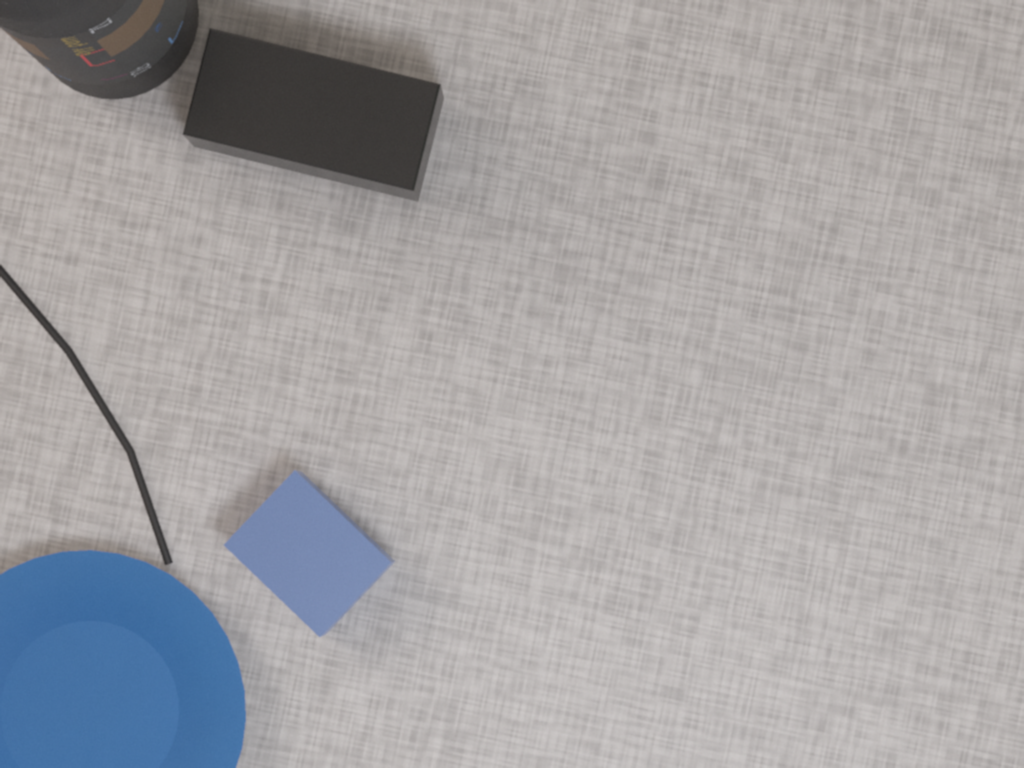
Report the depth value at the block @ (x=314, y=114). Measure in cm. Answer: 113.5 centimetres
Quick one: depth of the spot at pixel (x=321, y=94)? Measure in cm. Answer: 113.6 centimetres
Looking at this photo, what's the depth of the spot at pixel (x=189, y=112)? Measure in cm. Answer: 113.7 centimetres
what is distance of the spot at pixel (x=166, y=657) to the camera
Measure in cm. Answer: 115.9 centimetres
